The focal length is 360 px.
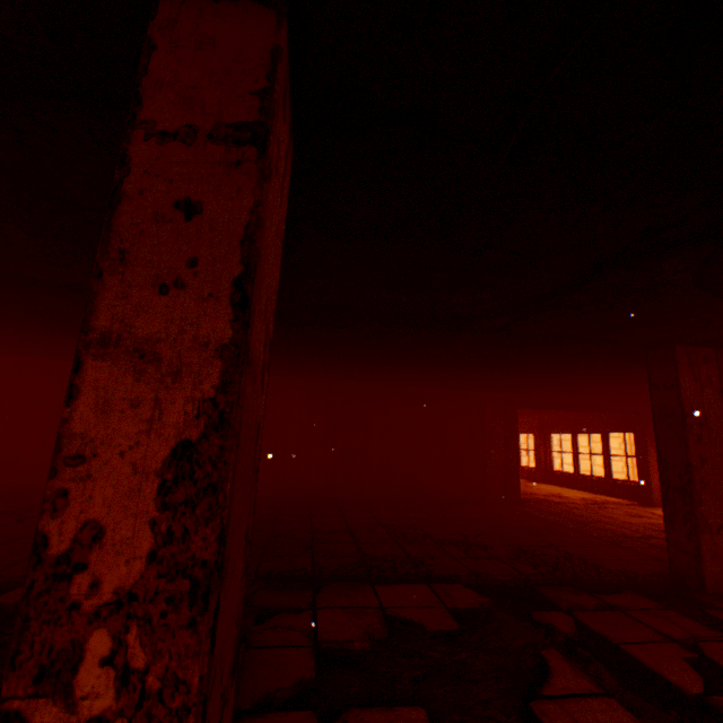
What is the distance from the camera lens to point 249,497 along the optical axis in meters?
1.21

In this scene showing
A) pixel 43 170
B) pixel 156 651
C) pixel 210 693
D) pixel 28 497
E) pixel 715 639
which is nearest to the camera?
pixel 156 651

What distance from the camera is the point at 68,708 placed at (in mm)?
741

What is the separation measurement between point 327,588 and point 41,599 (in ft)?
9.97

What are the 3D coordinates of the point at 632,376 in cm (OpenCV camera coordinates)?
(484, 27, 647)

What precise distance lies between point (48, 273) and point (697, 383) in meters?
7.19

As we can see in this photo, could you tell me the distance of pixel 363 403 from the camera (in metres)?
8.77

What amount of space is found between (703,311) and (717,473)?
2.17 m

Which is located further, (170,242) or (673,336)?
(673,336)

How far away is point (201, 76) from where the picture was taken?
3.54 ft

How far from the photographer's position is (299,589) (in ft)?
10.8

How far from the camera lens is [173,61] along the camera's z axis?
1.08 m

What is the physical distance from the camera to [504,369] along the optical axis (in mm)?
6461

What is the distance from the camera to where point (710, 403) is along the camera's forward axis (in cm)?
434

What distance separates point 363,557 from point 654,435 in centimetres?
392

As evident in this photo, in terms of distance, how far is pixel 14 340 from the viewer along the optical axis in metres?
6.22

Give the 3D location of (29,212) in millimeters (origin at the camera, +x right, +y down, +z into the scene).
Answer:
(-2209, -990, 2408)

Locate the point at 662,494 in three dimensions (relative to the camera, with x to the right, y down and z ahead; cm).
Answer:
(366, 161, 439)

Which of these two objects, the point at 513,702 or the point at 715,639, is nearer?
the point at 513,702

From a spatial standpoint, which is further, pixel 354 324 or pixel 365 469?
pixel 365 469

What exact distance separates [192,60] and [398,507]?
7371mm

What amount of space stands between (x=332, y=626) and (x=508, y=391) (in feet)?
24.6

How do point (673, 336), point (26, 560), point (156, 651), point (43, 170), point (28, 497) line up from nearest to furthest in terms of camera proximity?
1. point (156, 651)
2. point (43, 170)
3. point (26, 560)
4. point (673, 336)
5. point (28, 497)
